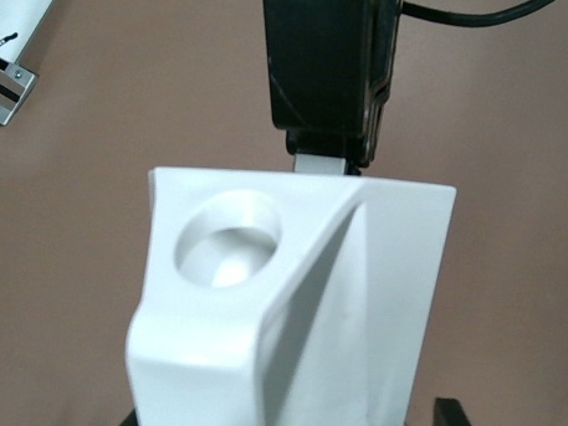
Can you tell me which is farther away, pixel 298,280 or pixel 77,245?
pixel 77,245
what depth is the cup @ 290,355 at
approximately 132 millimetres
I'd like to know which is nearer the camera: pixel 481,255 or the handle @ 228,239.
the handle @ 228,239
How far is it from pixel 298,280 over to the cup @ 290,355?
approximately 30 millimetres
